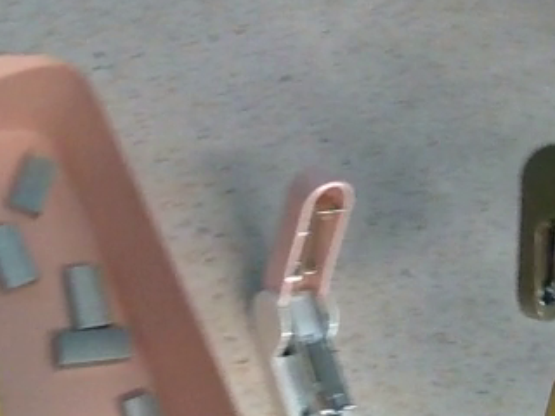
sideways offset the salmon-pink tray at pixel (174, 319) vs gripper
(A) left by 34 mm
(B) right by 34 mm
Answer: A
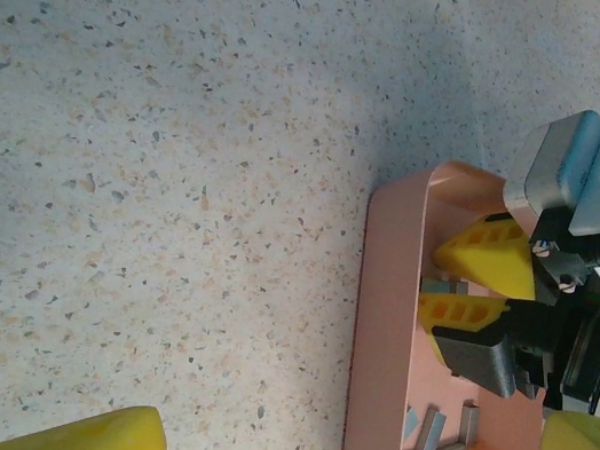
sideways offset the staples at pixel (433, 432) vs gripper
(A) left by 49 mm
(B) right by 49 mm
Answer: B
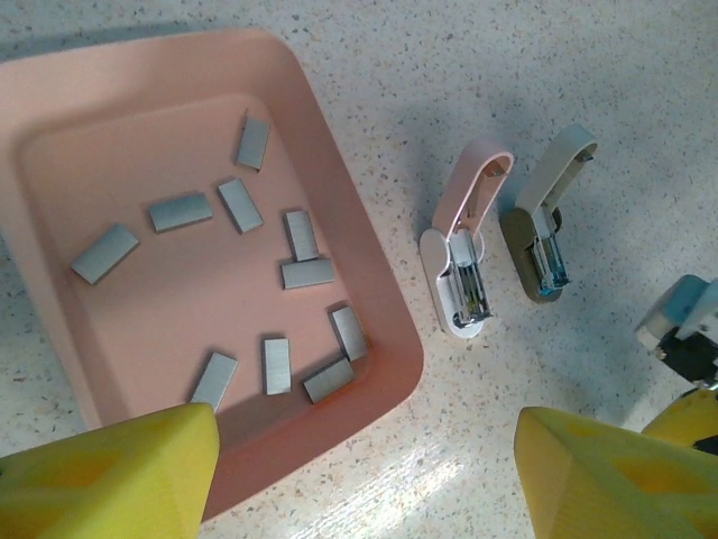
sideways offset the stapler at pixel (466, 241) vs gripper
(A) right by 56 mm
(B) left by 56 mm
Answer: A
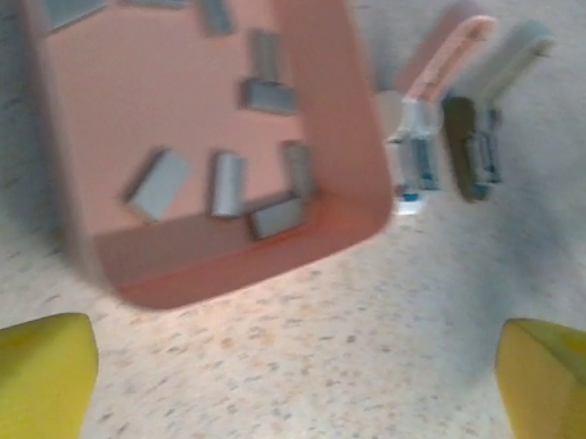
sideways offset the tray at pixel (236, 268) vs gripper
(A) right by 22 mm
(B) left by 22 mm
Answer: B
